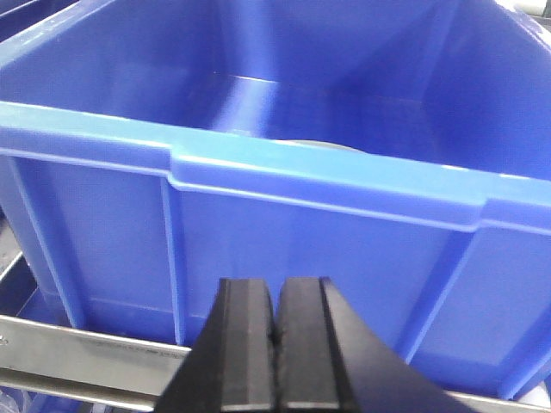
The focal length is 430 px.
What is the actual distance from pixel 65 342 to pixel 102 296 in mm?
51

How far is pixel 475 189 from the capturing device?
0.537ft

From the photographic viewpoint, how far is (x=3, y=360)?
0.976ft

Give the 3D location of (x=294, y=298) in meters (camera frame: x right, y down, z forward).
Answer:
(0.005, 0.025, 0.100)

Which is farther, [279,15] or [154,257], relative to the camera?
[279,15]

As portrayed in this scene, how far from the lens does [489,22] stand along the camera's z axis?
41.8 cm

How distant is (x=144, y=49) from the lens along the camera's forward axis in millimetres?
390

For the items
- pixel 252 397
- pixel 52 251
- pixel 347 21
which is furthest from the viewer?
pixel 347 21

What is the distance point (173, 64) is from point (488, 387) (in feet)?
1.354

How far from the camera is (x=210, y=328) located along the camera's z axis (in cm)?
9.1

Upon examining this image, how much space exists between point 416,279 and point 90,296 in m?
0.190

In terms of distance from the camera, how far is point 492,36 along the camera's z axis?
0.409 meters

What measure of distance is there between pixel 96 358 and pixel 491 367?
25.0cm

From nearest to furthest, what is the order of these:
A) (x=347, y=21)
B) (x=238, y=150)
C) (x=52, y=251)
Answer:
(x=238, y=150) → (x=52, y=251) → (x=347, y=21)

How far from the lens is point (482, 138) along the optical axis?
1.341 ft

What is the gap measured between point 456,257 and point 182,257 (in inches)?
5.19

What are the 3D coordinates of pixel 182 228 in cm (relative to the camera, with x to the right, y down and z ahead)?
(-4.5, 1.8, 20.8)

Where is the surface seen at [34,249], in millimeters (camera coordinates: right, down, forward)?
(-130, 31, 232)

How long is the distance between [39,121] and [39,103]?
7.7cm

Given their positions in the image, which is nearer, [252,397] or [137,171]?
[252,397]

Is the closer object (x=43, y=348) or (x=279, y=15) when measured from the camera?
(x=43, y=348)

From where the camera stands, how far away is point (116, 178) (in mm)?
187

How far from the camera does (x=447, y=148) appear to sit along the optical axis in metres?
0.491
